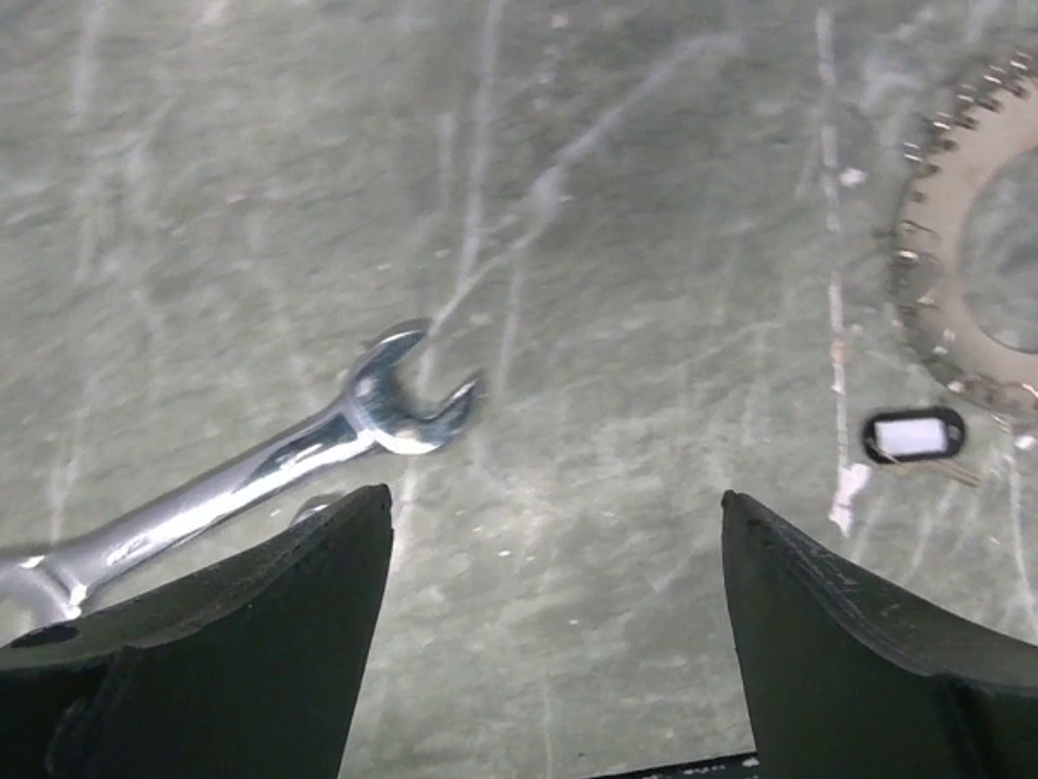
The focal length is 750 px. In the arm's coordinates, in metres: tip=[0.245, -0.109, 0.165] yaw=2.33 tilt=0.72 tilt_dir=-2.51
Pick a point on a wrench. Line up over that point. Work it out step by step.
Wrench: pixel (56, 576)
Going straight down, the gripper lands at: (526, 395)
Gap right in the picture ~ -0.190 m
Gap up in the picture ~ -0.074 m
Picture right, in the arm's axes = (cos(yaw), sin(yaw)) = (cos(2.33), sin(2.33)) = (-0.688, 0.725)
Picture up, in the arm's axes = (-sin(yaw), cos(yaw)) = (-0.725, -0.688)
Move = gap right * picture right + gap up * picture up = -0.190 * (-0.688, 0.725) + (-0.074) * (-0.725, -0.688) = (0.184, -0.087) m
New position = tip + move = (0.245, -0.109) + (0.184, -0.087) = (0.429, -0.196) m
Length of the move = sqrt(0.184**2 + (-0.087)**2) = 0.204 m
Lined up before the move (within 0.02 m)? 0.204 >= 0.02, so no
